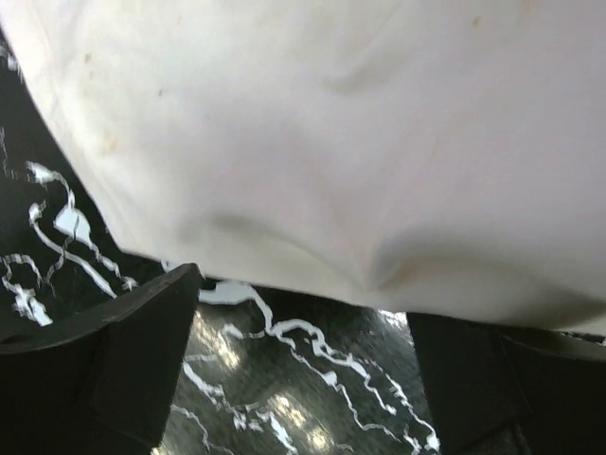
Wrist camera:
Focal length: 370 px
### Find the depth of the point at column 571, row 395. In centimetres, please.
approximately 5.9cm

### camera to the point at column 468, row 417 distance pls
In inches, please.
approximately 3.7in

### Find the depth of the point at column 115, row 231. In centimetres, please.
approximately 18.4cm

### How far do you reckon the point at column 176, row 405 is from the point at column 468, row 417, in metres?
approximately 0.155m

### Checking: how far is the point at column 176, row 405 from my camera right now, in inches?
approximately 7.6in

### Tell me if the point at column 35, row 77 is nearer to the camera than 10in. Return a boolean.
true

